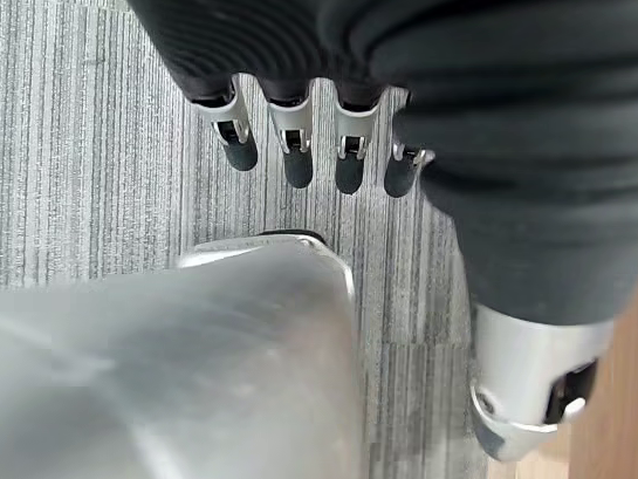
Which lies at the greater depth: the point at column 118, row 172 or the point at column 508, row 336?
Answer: point at column 118, row 172
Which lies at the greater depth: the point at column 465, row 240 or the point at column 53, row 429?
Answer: point at column 53, row 429
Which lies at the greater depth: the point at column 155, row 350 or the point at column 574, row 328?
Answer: point at column 155, row 350
